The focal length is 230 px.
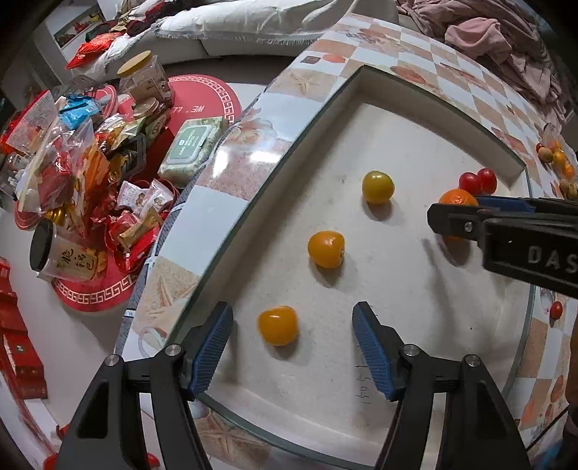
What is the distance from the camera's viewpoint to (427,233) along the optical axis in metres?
0.139

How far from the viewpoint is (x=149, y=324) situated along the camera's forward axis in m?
0.131

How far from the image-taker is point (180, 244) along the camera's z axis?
0.151 m

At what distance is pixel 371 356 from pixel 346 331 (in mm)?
38

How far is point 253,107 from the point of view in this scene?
7.72 inches

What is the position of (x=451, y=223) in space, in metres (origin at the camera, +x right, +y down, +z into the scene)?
(0.093, -0.008, 0.104)

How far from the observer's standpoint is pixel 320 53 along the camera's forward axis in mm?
236

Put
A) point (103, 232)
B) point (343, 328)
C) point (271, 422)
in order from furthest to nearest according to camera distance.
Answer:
1. point (103, 232)
2. point (343, 328)
3. point (271, 422)

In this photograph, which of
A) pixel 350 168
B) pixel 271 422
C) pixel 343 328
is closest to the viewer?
pixel 271 422

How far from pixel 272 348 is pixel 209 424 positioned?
2.91 inches

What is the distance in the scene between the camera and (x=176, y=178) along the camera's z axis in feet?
1.133

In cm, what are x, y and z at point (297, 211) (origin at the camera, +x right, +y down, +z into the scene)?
(0.6, -1.6, 14.9)

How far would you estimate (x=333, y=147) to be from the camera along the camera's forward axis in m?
0.169

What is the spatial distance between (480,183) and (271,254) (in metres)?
0.178

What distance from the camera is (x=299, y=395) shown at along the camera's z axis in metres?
0.108

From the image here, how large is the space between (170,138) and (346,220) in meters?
0.432

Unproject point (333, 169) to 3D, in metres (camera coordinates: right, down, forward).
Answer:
(0.033, -0.049, 0.161)

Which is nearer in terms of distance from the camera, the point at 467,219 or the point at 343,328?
the point at 467,219

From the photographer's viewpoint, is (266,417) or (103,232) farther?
(103,232)

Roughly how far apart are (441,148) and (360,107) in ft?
0.291

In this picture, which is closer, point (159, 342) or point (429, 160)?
point (159, 342)

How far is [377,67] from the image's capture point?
0.732 ft

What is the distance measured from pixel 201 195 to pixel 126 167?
328 mm
